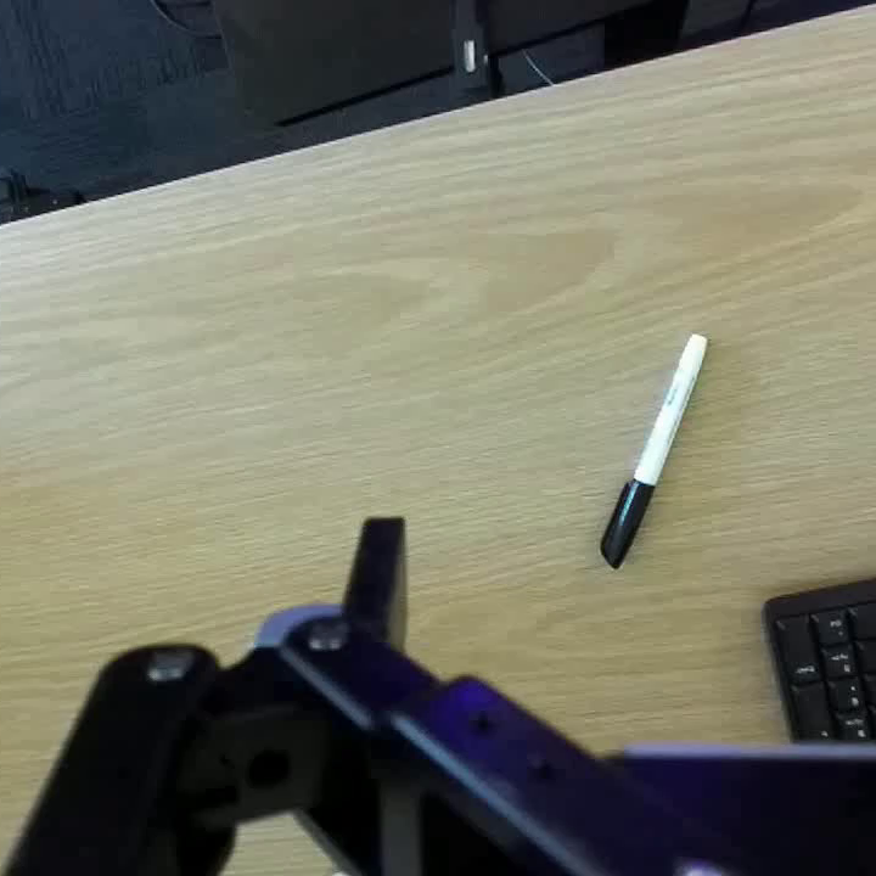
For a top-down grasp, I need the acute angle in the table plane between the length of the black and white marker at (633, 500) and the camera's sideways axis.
70°.

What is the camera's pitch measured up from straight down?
15°.

